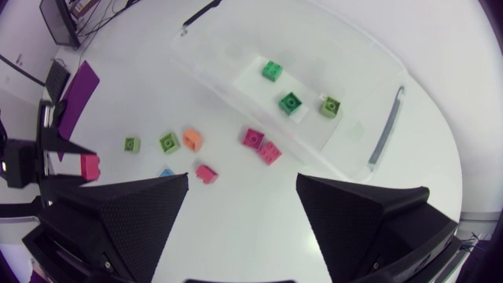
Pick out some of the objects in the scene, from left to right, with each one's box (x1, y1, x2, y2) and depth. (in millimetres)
- clear plastic bin: [171, 0, 408, 181]; 324 mm
- orange toy block: [183, 129, 202, 152]; 311 mm
- dark green toy block: [279, 93, 302, 116]; 333 mm

